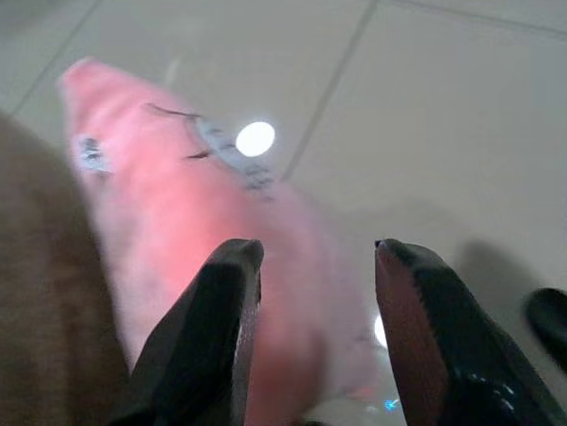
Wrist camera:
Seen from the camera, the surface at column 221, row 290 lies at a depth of 72 millimetres.
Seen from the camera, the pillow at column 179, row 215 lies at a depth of 188 millimetres.
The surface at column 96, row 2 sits 802 millimetres from the camera.
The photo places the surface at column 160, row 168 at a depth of 205 millimetres.
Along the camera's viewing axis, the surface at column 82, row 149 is 222 millimetres out.
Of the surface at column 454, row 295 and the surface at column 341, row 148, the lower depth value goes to the surface at column 454, row 295.
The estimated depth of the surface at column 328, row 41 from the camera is 637 millimetres.
